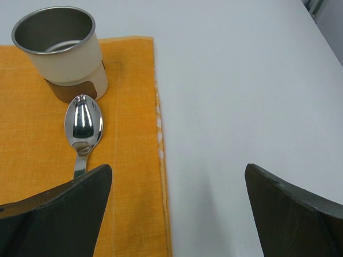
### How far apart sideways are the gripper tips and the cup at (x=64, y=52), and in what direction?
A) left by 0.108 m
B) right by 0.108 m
A

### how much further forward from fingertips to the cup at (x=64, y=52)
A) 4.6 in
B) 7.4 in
A

